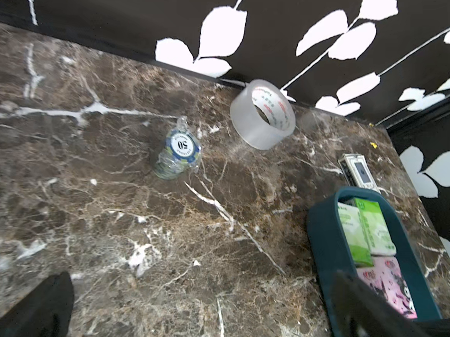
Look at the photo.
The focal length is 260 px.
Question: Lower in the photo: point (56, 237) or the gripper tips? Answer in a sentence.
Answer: In the photo, the gripper tips appear lower than point (56, 237).

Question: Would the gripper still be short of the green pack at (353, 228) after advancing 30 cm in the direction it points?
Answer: no

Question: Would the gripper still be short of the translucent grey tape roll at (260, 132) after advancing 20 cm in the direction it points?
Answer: yes

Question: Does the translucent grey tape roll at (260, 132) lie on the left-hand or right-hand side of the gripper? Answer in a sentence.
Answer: Relative to my fingers, the translucent grey tape roll at (260, 132) is on my right.

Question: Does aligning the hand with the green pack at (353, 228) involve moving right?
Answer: yes

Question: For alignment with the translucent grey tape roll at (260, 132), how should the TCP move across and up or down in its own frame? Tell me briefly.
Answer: Move 8.1 cm right and 8.0 cm down.

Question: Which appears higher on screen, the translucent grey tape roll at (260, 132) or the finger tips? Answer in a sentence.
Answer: In the picture, the translucent grey tape roll at (260, 132) appears higher than the finger tips.

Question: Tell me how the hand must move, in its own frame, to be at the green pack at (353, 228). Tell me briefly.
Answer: Move 19.6 cm right, 16.9 cm down and 19.6 cm forward.

